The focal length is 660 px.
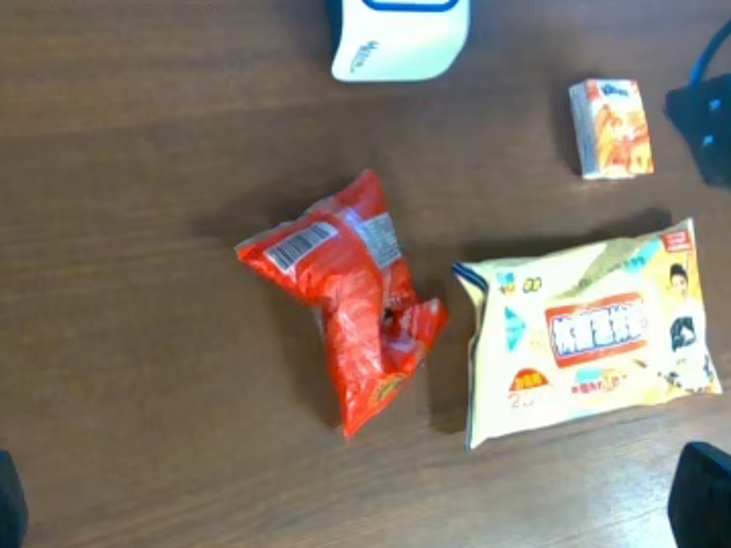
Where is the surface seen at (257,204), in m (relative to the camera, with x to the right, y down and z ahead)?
(-0.074, -0.048, 0.450)

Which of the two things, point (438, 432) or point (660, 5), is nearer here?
point (438, 432)

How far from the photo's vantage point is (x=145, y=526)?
0.406 meters

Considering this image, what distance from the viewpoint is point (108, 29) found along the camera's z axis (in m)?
0.435

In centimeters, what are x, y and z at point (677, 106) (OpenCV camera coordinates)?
(20.4, -11.0, 43.2)

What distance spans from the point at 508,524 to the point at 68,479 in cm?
29.5

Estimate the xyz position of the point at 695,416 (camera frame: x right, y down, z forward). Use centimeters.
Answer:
(26.3, 11.3, 53.3)

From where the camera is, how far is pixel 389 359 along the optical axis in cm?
42.2

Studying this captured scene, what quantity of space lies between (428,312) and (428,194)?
0.095 m

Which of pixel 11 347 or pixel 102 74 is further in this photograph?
pixel 102 74

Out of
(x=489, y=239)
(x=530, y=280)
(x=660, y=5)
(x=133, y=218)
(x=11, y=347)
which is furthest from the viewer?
(x=660, y=5)

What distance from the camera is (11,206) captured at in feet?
1.327

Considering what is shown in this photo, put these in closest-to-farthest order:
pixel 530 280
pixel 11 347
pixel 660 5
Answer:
pixel 11 347 < pixel 530 280 < pixel 660 5

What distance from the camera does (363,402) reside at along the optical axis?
0.417 metres

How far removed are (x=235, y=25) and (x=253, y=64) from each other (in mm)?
31

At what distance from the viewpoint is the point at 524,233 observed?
0.508m

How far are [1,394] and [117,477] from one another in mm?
85

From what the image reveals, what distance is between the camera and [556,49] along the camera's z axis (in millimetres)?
539

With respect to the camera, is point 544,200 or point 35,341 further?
point 544,200

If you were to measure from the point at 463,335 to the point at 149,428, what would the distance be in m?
0.223

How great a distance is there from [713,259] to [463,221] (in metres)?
0.232

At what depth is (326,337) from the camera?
0.408 metres

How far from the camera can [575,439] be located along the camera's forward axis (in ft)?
1.637
